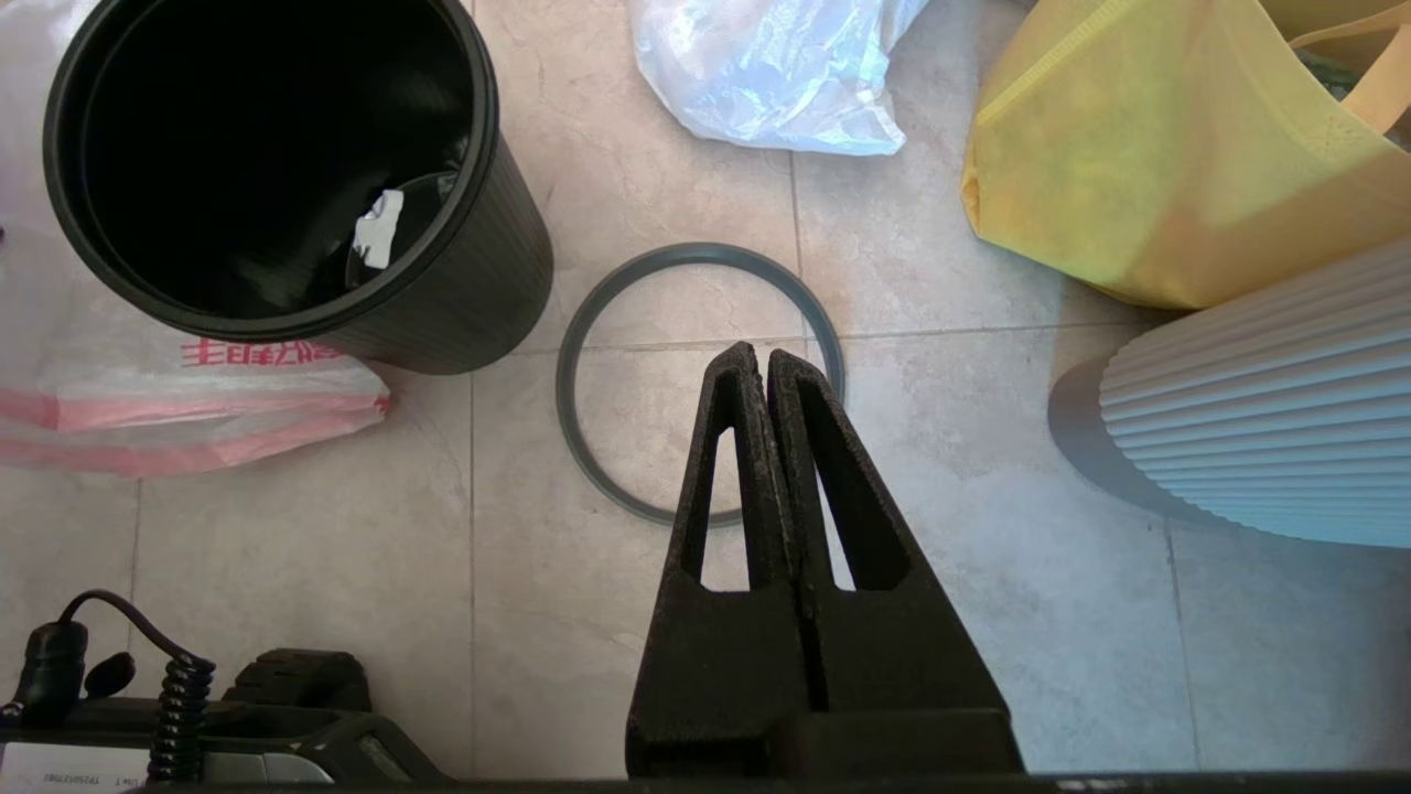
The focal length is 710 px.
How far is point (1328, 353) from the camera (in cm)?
34.1
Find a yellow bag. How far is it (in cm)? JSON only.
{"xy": [1177, 172], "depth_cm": 45.8}
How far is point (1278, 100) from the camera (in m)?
0.349
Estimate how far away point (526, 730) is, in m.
0.597
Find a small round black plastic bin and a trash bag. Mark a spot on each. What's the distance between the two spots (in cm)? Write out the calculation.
Small round black plastic bin: pixel (247, 111), depth ≈ 51.0 cm
Trash bag: pixel (762, 67), depth ≈ 56.9 cm
Difference in the image plane ≈ 38.4 cm
Depth difference = 56.9 − 51.0 = 5.9 cm
Straight-line distance = √(difference in the image plane² + depth difference²) = √(38.4² + 5.9²) = 38.9 cm
